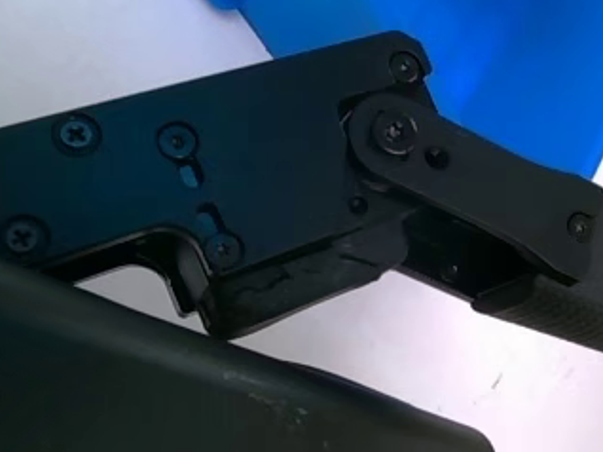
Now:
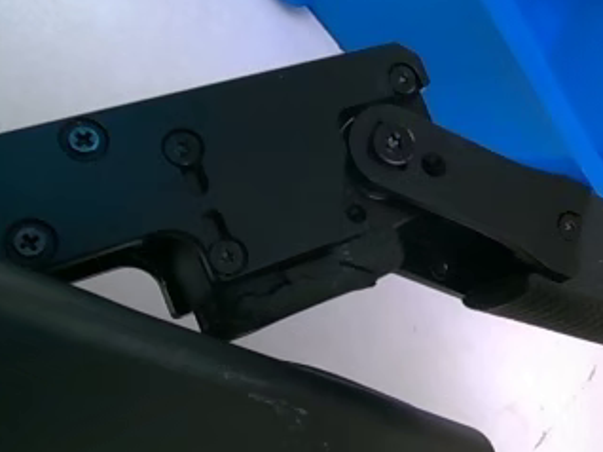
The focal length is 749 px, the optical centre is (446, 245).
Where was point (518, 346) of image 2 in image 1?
[424, 349]
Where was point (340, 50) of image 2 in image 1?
[276, 52]
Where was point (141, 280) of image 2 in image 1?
hidden
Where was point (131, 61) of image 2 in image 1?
[53, 43]
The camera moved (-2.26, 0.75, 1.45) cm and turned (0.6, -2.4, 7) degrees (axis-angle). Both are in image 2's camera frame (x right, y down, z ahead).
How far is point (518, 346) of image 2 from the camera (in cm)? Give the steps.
Same point in image 1: (424, 349)
Lens distortion: small
With the camera's turn undone = (424, 349) rotated by (-0.6, 2.4, -7) degrees = (469, 357)
Shift in x = 469 - 518 = -49 px
Pixels from centre = 469 - 446 = 23 px
Depth = (focal length * move right - pixels from centre * move ahead) / shift = (749 * (-2.26) - 23 * 1.45) / (-49) = (-1692.74 - 33.35) / (-49) = -1726.09 / (-49) = 35.2 cm
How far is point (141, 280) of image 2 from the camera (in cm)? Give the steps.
Same point in image 1: hidden, so can't triangulate
Depth by eye ≈ 19.3 cm
